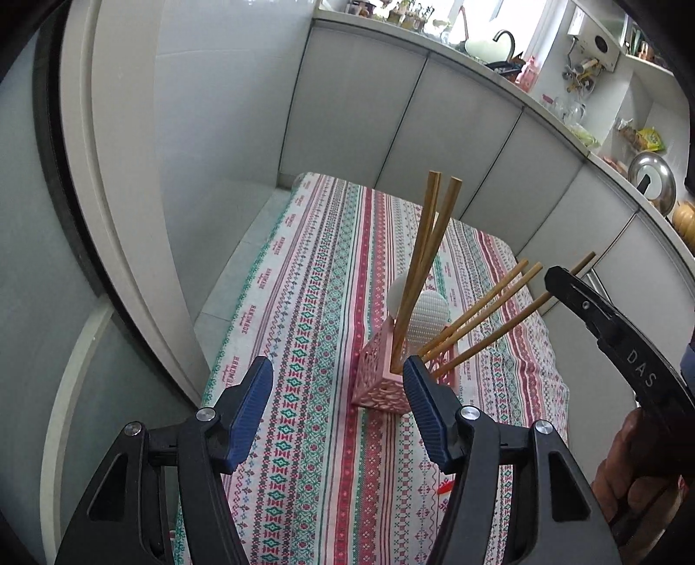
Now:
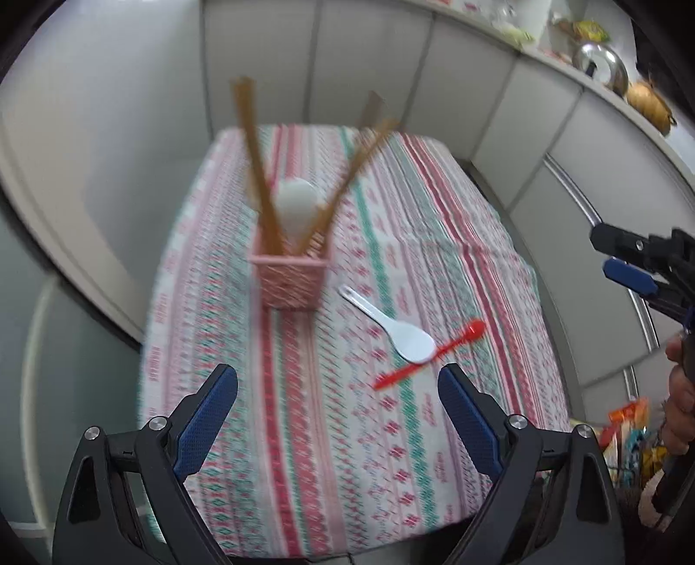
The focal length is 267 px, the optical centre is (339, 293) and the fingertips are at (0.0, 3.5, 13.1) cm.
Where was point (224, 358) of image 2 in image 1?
[303, 449]
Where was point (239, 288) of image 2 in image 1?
[326, 375]
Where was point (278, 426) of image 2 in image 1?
[349, 521]
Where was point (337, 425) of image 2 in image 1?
[401, 523]
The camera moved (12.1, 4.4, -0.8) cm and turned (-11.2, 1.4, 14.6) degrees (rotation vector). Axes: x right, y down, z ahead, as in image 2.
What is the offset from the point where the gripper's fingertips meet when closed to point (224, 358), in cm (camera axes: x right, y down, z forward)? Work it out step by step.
Same point in image 1: (303, 449)
Lens distortion: too large to triangulate
Estimated depth ≈ 27.4 cm
Right of the camera ≈ -12.9 cm
Down from the camera ≈ 7.3 cm
From the fingertips = (right, down, depth) - fingertips = (-12.9, 7.3, 27.4) - (0.0, 3.5, 13.1) = (-12.9, 3.8, 14.3) cm
If I closed now, would that point be between the fingertips? no
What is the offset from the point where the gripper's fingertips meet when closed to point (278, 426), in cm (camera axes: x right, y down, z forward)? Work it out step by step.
Same point in image 1: (349, 521)
Lens distortion: too large to triangulate
Estimated depth ≈ 24.8 cm
Right of the camera ≈ -6.3 cm
Down from the camera ≈ 13.7 cm
From the fingertips = (right, down, depth) - fingertips = (-6.3, 13.7, 24.8) - (0.0, 3.5, 13.1) = (-6.3, 10.2, 11.7) cm
If I closed now, would that point be between the fingertips? no
